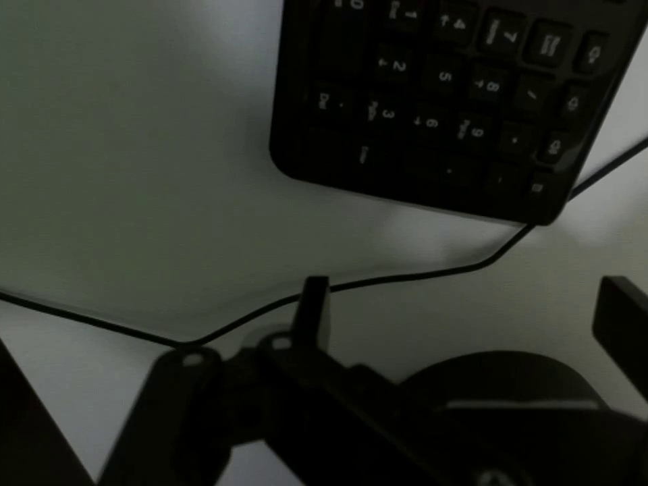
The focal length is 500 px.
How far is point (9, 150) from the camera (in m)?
0.216
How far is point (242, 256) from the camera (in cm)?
25.4
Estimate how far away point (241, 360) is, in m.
0.117
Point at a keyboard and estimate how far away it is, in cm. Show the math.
Position in the image: (445, 95)
Edge pixels: (273, 112), (605, 112)
Size in pixels = 605 - 273 = 332 px
Actual size ≈ 13.7 cm
Depth = focal length * actual size / size in pixels = 500 * 13.7 / 332 = 20.6 cm
